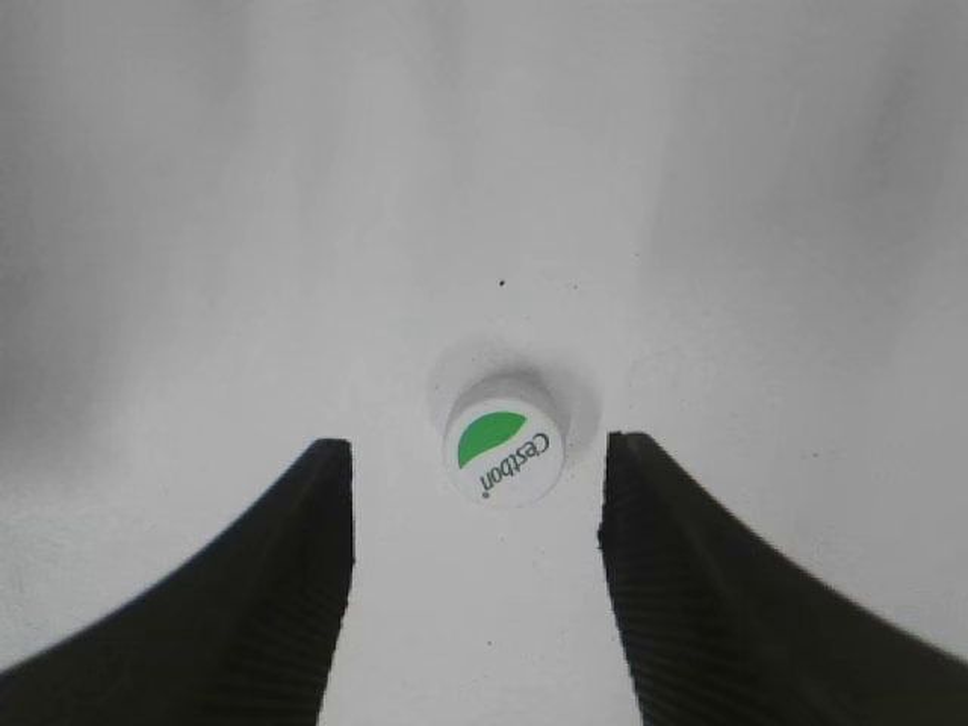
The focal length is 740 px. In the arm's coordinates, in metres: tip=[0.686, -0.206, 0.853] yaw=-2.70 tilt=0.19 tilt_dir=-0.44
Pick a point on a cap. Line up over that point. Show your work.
Cap: at (508, 442)
Spot straight below the gripper: (507, 362)
Offset right in the image ~ 0.001 m
Offset up in the image ~ -0.017 m
Image right, in the arm's axes = (cos(yaw), sin(yaw)) = (cos(-2.70), sin(-2.70)) = (-0.904, -0.427)
Image up, in the arm's axes = (-sin(yaw), cos(yaw)) = (0.427, -0.904)
Move = offset right * image right + offset up * image up = 0.001 * (-0.904, -0.427) + (-0.017) * (0.427, -0.904) = (-0.008, 0.015) m
New position = tip + move = (0.686, -0.206) + (-0.008, 0.015) = (0.678, -0.191) m
Length of the move = sqrt((-0.008)**2 + 0.015**2) = 0.017 m
Lined up before moving (within 0.02 m)? 0.017 < 0.02, so yes
